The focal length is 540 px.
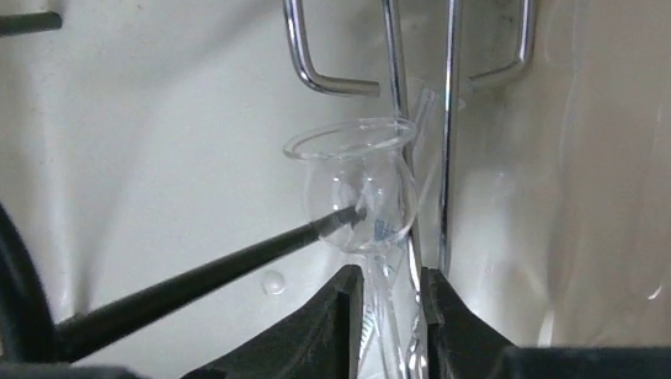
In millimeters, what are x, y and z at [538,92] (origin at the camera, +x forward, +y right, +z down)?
(173, 68, -33)

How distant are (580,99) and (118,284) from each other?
17.6 centimetres

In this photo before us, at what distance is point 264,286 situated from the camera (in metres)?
0.197

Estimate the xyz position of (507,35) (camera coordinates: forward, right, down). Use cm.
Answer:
(17.0, 5.6, -5.0)

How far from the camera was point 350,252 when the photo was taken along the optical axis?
186 millimetres

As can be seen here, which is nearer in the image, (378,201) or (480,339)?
(480,339)

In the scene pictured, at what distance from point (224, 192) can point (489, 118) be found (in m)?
0.095

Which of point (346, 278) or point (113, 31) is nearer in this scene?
point (346, 278)

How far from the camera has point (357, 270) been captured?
15.7cm

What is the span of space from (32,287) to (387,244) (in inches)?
4.97

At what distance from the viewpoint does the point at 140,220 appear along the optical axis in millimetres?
200

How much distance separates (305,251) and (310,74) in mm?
61

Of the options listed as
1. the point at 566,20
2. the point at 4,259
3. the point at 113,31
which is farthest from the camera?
the point at 113,31

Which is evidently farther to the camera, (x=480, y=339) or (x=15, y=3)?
(x=15, y=3)

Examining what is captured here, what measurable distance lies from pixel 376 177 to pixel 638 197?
90 millimetres

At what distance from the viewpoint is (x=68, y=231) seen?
0.670 ft

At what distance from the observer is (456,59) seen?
169 mm

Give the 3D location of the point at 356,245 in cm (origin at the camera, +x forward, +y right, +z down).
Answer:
(18.4, 0.8, 1.9)

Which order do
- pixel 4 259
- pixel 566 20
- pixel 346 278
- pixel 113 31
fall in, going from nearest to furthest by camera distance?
pixel 4 259, pixel 346 278, pixel 566 20, pixel 113 31

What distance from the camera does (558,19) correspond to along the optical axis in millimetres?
169

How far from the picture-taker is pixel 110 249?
203 mm

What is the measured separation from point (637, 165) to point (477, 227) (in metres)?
0.058

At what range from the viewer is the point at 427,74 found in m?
0.174
